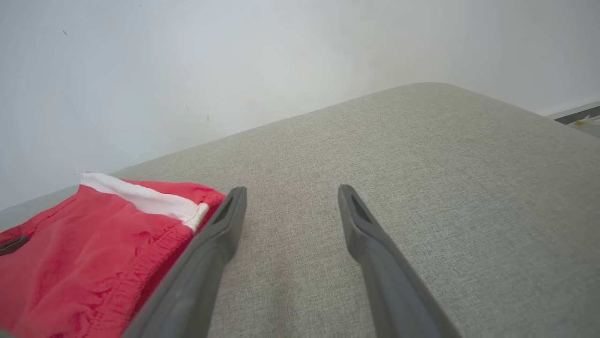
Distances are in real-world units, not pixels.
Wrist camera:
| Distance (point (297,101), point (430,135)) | 38 centimeters |
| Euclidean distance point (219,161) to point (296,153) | 11 centimeters |
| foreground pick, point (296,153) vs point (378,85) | Point (296,153) |
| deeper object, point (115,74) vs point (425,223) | Point (115,74) |
